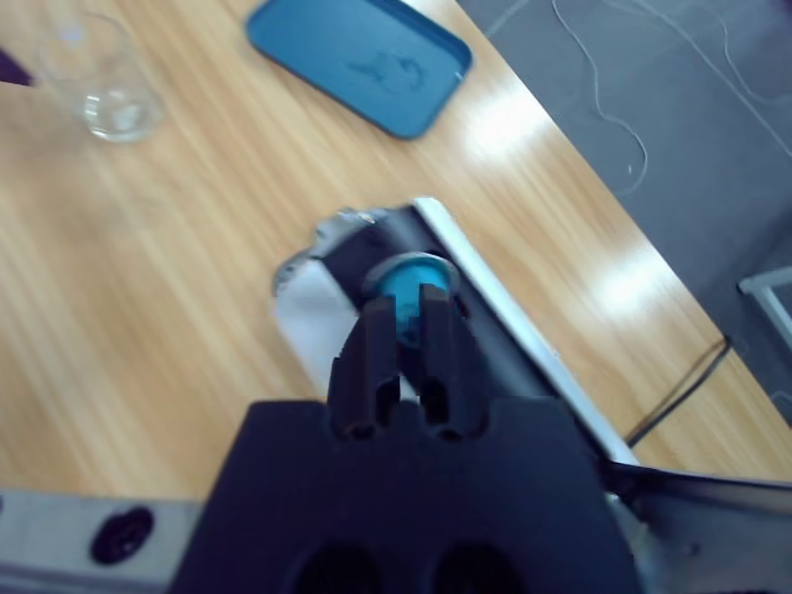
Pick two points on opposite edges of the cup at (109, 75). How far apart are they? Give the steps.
Actual span ≈ 8.4 cm
Opposite edges: (60, 100), (137, 62)
Span in pixels = √((137 − 60)² + (100 − 62)²) = 86 px
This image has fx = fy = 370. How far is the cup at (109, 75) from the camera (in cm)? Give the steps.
Depth = focal length × actual span / span in pixels = 370 × 8.4 / 86 = 36.1 cm
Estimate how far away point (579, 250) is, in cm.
43.5
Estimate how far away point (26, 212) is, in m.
0.32
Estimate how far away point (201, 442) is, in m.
0.31
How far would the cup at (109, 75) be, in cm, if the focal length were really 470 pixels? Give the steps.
Depth = focal length × actual span / span in pixels = 470 × 8.4 / 86 = 45.9 cm
